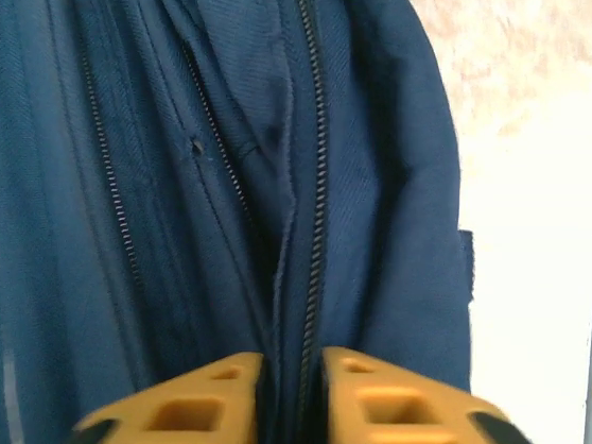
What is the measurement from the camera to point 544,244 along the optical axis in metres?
0.19

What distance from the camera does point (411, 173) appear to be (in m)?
0.12

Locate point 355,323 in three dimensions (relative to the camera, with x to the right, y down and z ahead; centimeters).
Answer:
(1.6, 2.7, 11.1)

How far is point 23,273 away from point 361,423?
0.416 feet

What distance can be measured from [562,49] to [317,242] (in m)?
0.19

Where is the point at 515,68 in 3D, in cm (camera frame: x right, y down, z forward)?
(10.8, -7.5, 20.5)

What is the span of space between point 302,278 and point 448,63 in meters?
0.17

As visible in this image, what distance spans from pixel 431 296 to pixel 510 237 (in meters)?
0.10

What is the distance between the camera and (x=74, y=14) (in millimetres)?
147

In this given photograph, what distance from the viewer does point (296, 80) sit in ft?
0.31

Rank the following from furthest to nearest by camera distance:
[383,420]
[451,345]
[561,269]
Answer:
[561,269] > [451,345] > [383,420]

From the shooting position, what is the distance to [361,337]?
0.361 ft

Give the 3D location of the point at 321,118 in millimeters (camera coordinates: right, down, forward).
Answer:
(6, -23, 92)

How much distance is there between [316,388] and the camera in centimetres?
8.0

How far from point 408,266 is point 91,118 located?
0.12m

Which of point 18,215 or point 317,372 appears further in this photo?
point 18,215

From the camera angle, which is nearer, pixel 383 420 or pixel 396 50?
pixel 383 420

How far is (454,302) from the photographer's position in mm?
111

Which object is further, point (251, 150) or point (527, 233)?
point (527, 233)

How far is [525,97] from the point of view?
7.93 inches

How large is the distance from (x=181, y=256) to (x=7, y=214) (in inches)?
2.48

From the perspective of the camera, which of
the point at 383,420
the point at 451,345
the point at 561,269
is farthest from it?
the point at 561,269

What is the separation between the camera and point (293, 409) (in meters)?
0.08
